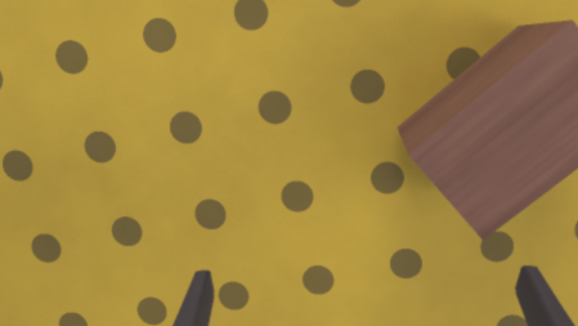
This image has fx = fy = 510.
Question: Along the approach direction, how far must the gripper still advance to reach the block seen at column 519, row 123?
Answer: Still 3.3 centimetres.

Question: Determine the left-right offset of the block seen at column 519, row 123 from the fingertips.
Answer: 4.4 centimetres to the right, more or less.

Question: How far are the tips of the gripper jaws from the spot at column 16, row 153?
Answer: Looks like 15.7 centimetres.

Question: How far do the fingertips need to slide left or right to match up with the spot at column 522, row 62?
Answer: Probably 4.4 centimetres to the right.

Question: Still short of the spot at column 522, row 62 after the jaws advance 2 centimetres straight ahead?
Answer: yes

